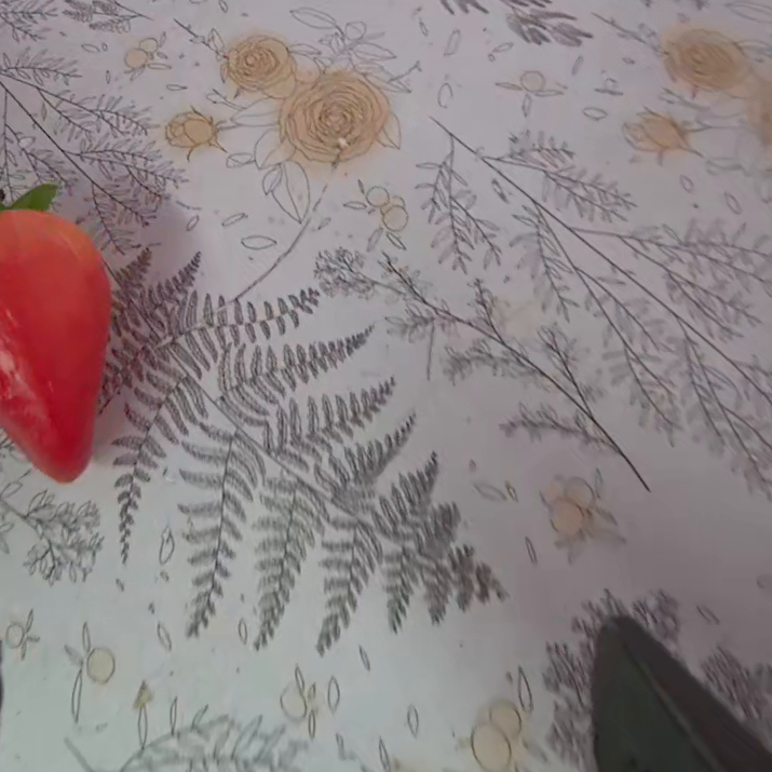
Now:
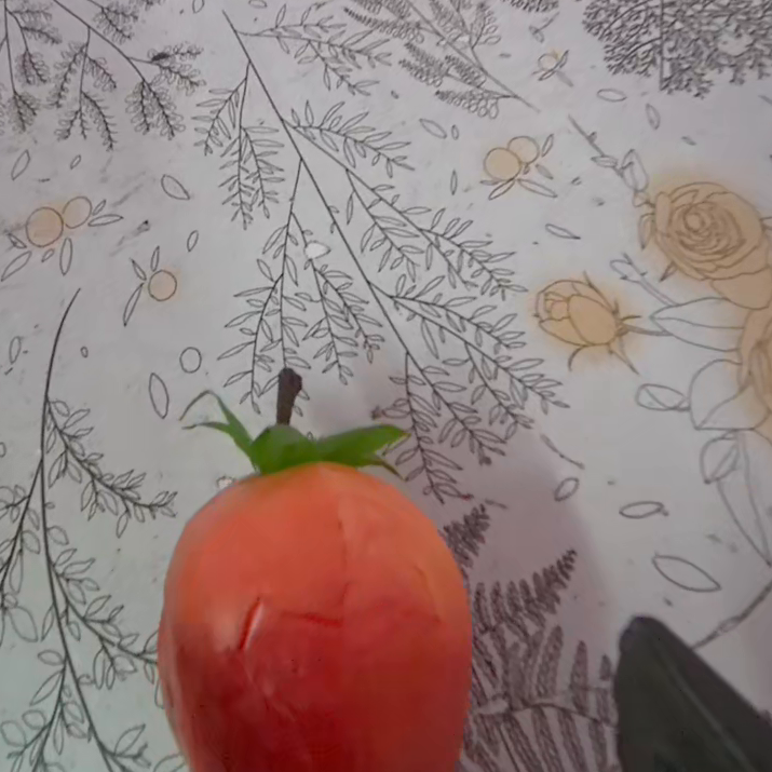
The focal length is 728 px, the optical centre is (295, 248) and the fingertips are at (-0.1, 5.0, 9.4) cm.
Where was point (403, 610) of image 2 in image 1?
[53, 253]
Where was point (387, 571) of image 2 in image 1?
[43, 241]
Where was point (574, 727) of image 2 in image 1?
[208, 334]
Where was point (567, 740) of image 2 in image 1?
[204, 341]
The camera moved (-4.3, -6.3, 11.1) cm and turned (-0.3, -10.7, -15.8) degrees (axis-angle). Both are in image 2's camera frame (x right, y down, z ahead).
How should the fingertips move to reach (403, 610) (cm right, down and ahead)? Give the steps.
Match in image 1: (53, 253)
Lens distortion: small
With the camera's turn undone = (53, 253) rotated by (0.3, 10.7, 15.8) degrees = (203, 204)
Parallax in y = 204 − 610 = -406 px
Pixels from centre = 204 − 248 = -44 px
Depth = (focal length × move down − pixels from centre × move ahead) ÷ parallax = (728 × (-6.3) − (-44) × 11.1) ÷ (-406) = (-4586.4 − (-488.4)) ÷ (-406) = -4098 ÷ (-406) = 10.1 cm
Right of the camera ≈ 1.5 cm
Down from the camera ≈ 4.7 cm
From the fingertips = (right, down, depth) − fingertips = (1.5, 4.7, 10.1) − (-0.1, 5.0, 9.4) = (1.6, -0.3, 0.7) cm
Between the fingers? maybe
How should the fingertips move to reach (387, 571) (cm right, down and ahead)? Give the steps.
Match in image 1: (43, 241)
Lens distortion: small
With the camera's turn undone = (43, 241) rotated by (0.3, 10.7, 15.8) degrees = (197, 190)
Parallax in y = 190 − 571 = -381 px
Pixels from centre = 190 − 248 = -58 px
Depth = (focal length × move down − pixels from centre × move ahead) ÷ parallax = (728 × (-6.3) − (-58) × 11.1) ÷ (-381) = (-4586.4 − (-643.8)) ÷ (-381) = -3942.6 ÷ (-381) = 10.3 cm
Right of the camera ≈ 1.3 cm
Down from the camera ≈ 4.3 cm
From the fingertips = (right, down, depth) − fingertips = (1.3, 4.3, 10.3) − (-0.1, 5.0, 9.4) = (1.4, -0.7, 0.9) cm
Between the fingers? maybe
